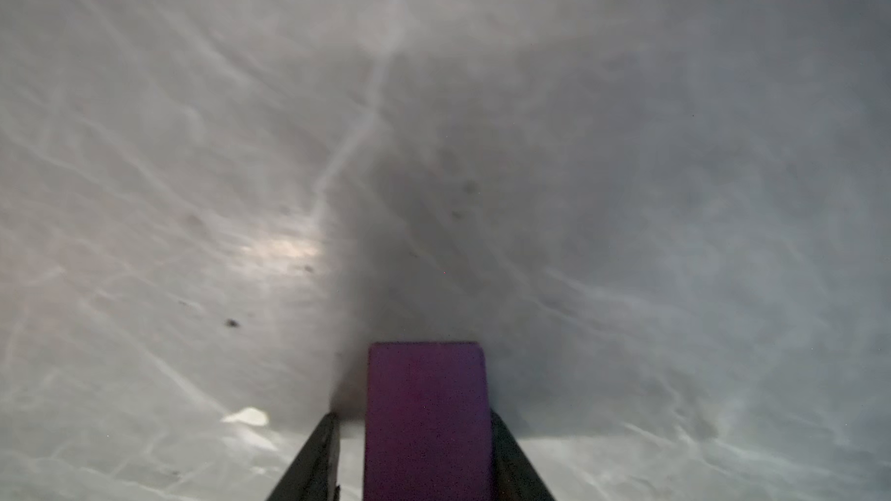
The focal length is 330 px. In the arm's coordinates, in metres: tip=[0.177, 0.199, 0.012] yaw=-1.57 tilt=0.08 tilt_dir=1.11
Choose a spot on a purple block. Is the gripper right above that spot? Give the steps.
Purple block: pixel (428, 441)
Where the gripper would land: (405, 430)
Gap right in the image ~ 0.006 m
Gap up in the image ~ 0.014 m (measured in the arm's xy plane; from this camera angle, the point appears below the landing spot)
Image right, in the arm's axes = (cos(yaw), sin(yaw)) = (cos(-1.57), sin(-1.57)) = (0.001, -1.000)
Image up, in the arm's axes = (-sin(yaw), cos(yaw)) = (1.000, 0.001)
Move = gap right * image right + gap up * image up = 0.006 * (0.001, -1.000) + 0.014 * (1.000, 0.001) = (0.014, -0.006) m
Target = tip + move = (0.177, 0.199) + (0.014, -0.006) = (0.191, 0.193) m
Length of the move = sqrt(0.014**2 + (-0.006)**2) = 0.015 m
Lined up (within 0.02 m)? 0.015 < 0.02, so yes
